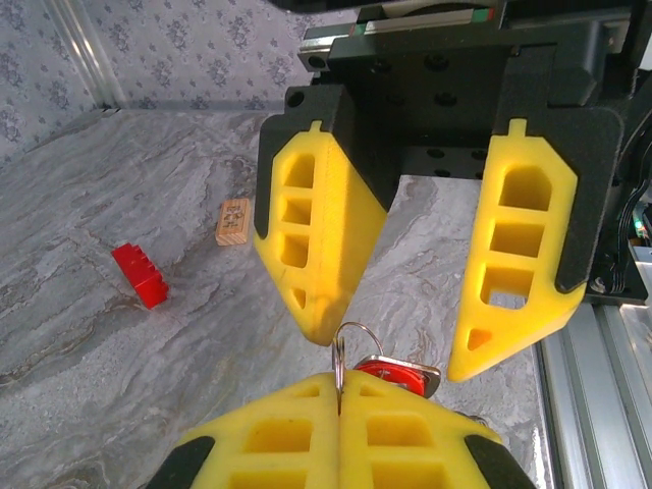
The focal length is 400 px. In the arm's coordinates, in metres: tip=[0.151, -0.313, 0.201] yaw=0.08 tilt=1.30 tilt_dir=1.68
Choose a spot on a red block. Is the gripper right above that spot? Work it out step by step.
Red block: pixel (140, 275)
Spot straight below the gripper: below the picture
Error right in the picture ~ -0.188 m
Error up in the picture ~ 0.198 m
Picture right, in the arm's axes = (cos(yaw), sin(yaw)) = (cos(0.08), sin(0.08)) = (0.997, 0.080)
Picture up, in the arm's axes = (-sin(yaw), cos(yaw)) = (-0.080, 0.997)
Move = error right * picture right + error up * picture up = -0.188 * (0.997, 0.080) + 0.198 * (-0.080, 0.997) = (-0.203, 0.182) m
Target = tip + move = (0.151, -0.313) + (-0.203, 0.182) = (-0.052, -0.131) m
Length of the move = sqrt((-0.203)**2 + 0.182**2) = 0.273 m
Lined up (within 0.02 m)? 0.273 >= 0.02, so no
